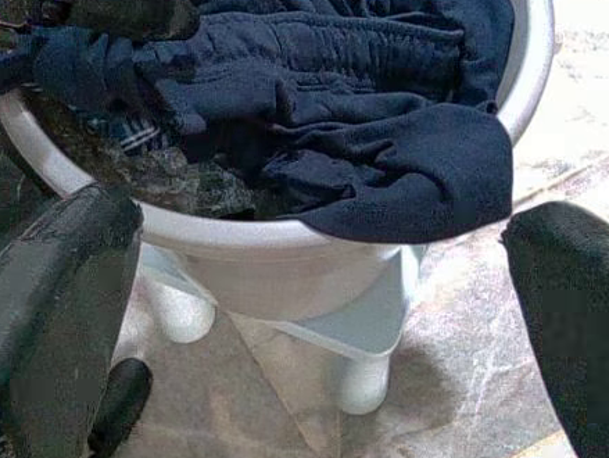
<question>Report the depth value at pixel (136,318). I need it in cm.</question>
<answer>84.6 cm</answer>
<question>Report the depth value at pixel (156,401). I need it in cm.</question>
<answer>80.1 cm</answer>
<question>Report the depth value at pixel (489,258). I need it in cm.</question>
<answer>87.4 cm</answer>
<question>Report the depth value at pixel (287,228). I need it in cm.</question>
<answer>26.7 cm</answer>
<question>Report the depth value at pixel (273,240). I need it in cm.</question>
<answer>26.8 cm</answer>
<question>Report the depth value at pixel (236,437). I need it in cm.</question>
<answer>78.2 cm</answer>
